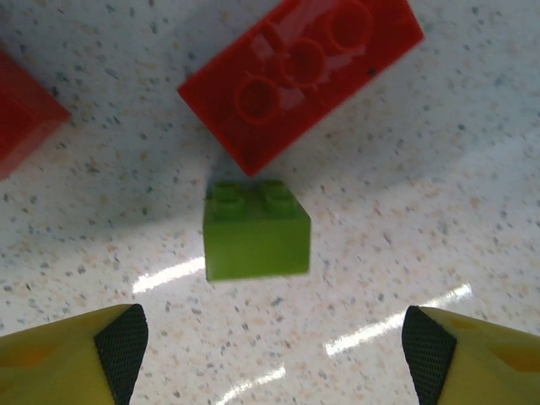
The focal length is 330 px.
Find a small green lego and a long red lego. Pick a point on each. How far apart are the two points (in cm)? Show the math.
Small green lego: pixel (256, 229), depth ≈ 9.4 cm
Long red lego: pixel (299, 72), depth ≈ 9.1 cm
Gap across the image ≈ 4.6 cm
Depth gap = 9.4 − 9.1 = 0.3 cm
Total distance = √(gap across the image² + depth gap²) = √(4.6² + 0.3²) = 4.6 cm
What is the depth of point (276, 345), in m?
0.15
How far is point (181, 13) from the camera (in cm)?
10.1
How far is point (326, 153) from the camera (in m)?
0.12
